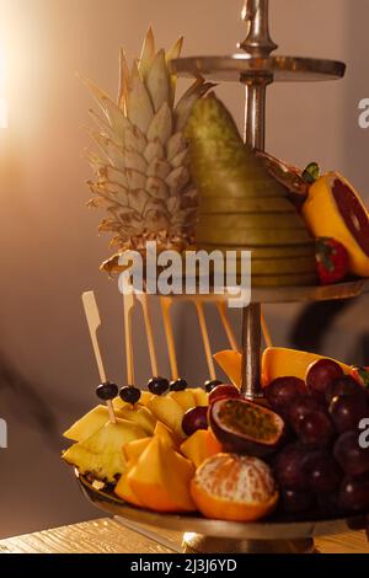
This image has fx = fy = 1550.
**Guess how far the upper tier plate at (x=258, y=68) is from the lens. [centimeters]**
105.8 cm.

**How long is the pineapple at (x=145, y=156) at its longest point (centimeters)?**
15.7 cm.

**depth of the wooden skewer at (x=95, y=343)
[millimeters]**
1149 mm.

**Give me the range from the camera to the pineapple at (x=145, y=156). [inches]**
42.9 in.

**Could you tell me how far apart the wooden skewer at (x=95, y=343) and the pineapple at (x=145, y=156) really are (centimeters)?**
15.1 cm.

